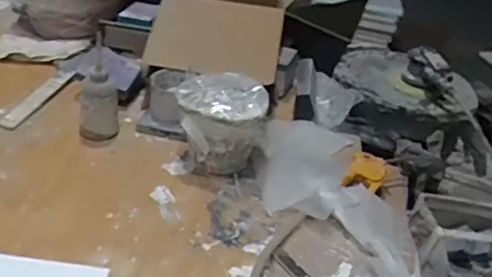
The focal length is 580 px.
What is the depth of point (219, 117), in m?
0.814
